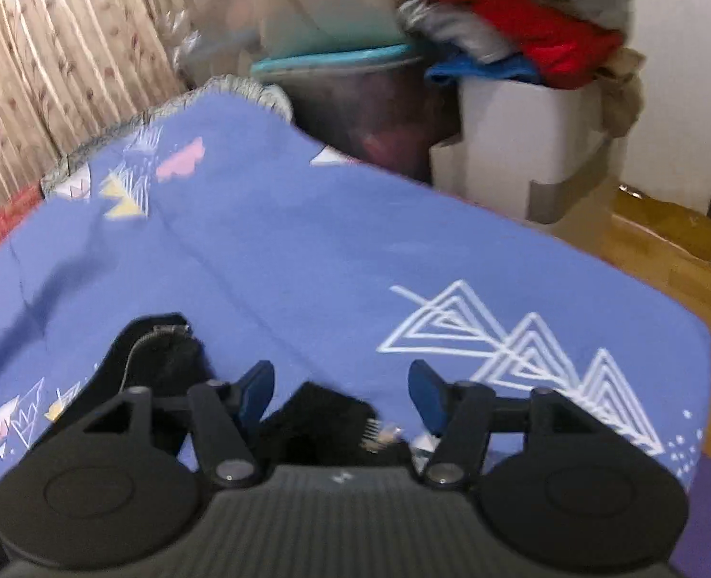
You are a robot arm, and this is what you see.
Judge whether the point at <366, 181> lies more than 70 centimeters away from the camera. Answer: No
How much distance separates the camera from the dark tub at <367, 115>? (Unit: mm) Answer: 448 millimeters
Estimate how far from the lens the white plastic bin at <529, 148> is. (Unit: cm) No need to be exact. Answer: 33 centimeters
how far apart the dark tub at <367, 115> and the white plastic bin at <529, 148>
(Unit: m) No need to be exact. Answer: 0.23 meters
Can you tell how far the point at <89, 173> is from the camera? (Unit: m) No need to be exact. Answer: 0.46 meters
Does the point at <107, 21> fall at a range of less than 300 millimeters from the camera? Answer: No
